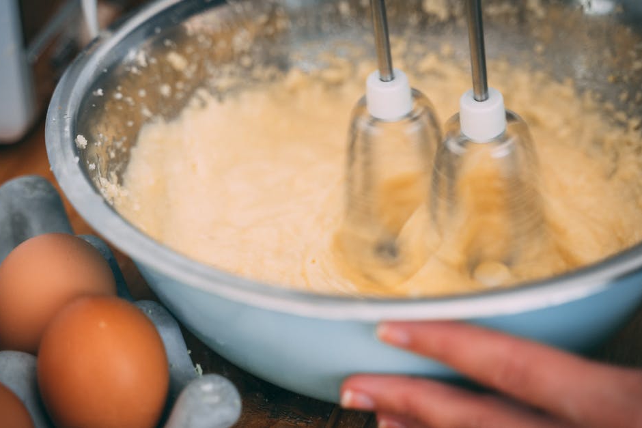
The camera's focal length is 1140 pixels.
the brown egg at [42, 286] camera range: 0.413 m
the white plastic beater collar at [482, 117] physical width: 0.017 m
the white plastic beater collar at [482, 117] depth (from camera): 0.420 m
